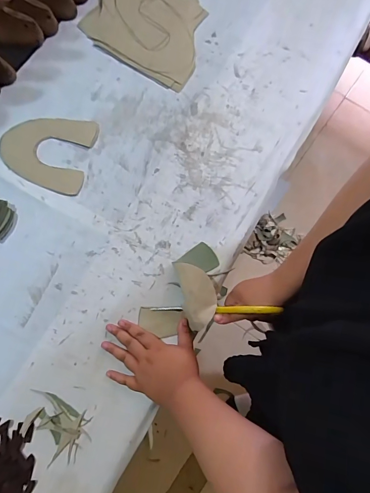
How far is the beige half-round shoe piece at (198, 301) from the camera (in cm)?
54.2
